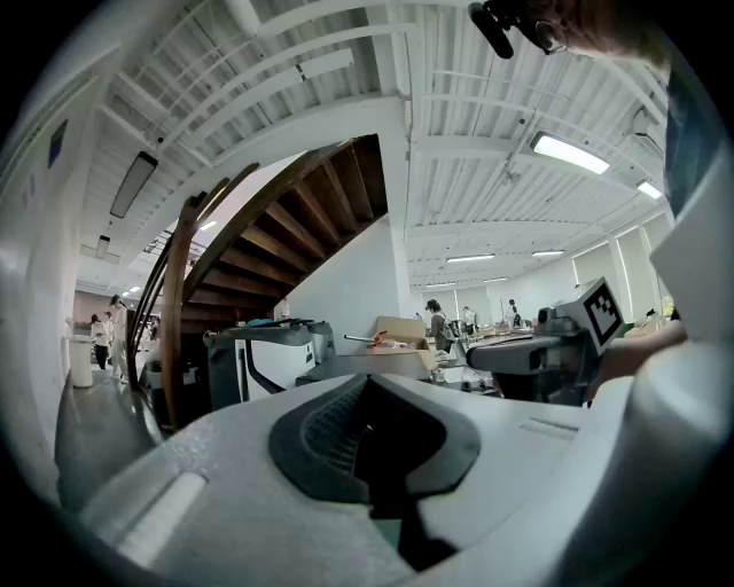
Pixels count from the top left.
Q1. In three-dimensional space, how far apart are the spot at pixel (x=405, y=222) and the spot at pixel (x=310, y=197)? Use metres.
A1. Approximately 1.440 m.

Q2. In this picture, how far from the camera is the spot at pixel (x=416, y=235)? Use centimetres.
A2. Looks like 287.4 cm.

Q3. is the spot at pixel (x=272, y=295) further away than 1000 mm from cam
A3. yes

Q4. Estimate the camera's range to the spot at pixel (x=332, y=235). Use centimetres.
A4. The depth is 200.0 cm.

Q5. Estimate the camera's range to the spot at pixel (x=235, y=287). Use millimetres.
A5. 1557 mm or so.

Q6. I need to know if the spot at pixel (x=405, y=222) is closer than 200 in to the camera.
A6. yes

